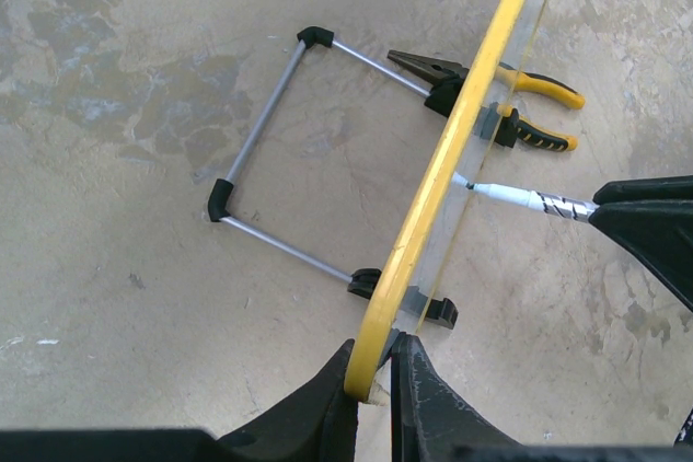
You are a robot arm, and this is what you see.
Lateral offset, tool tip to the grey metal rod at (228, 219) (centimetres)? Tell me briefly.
Roughly 10.1 cm left for the grey metal rod at (228, 219).

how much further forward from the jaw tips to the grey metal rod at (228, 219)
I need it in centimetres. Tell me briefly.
It's 13.0 cm.

